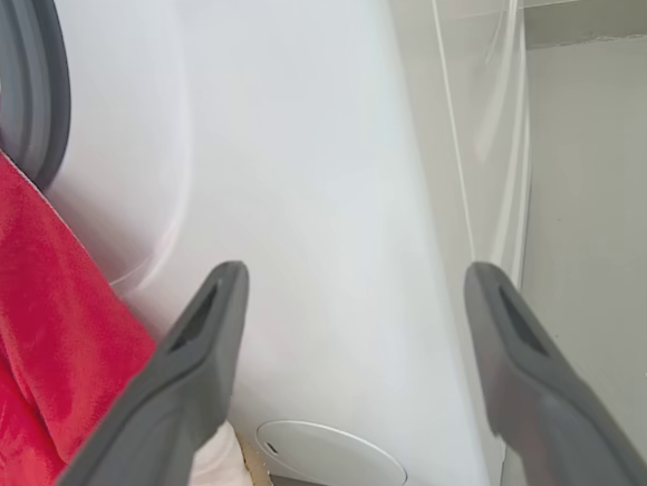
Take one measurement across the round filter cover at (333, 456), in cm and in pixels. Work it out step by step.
Actual span ≈ 10.9 cm
Opposite edges: (256, 438), (407, 475)
Apparent span = √((407 − 256)² + (475 − 438)²) = 155 px
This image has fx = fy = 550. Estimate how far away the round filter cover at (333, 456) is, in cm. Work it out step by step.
Distance = focal length × actual span ÷ apparent span = 550 × 10.9 ÷ 155 = 38.7 cm
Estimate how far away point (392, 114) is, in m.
0.182
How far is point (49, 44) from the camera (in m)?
0.227
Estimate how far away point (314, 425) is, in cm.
35.2
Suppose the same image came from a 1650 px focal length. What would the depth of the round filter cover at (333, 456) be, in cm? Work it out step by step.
Distance = focal length × actual span ÷ apparent span = 1650 × 10.9 ÷ 155 = 116.0 cm
